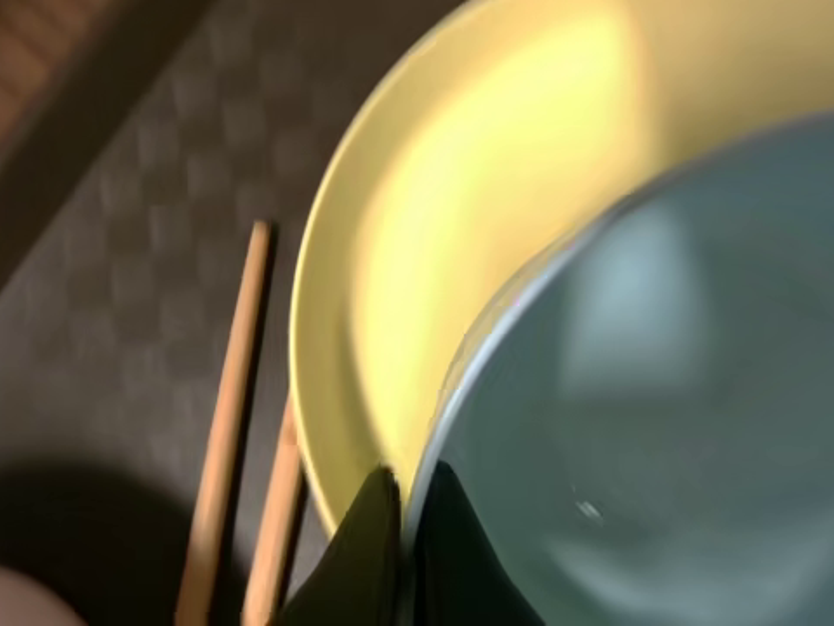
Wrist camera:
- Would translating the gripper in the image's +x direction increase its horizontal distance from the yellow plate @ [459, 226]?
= No.
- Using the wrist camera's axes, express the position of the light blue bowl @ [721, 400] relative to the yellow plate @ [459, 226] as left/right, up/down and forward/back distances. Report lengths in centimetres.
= 5.8 to the right; 4.1 down; 1.4 back
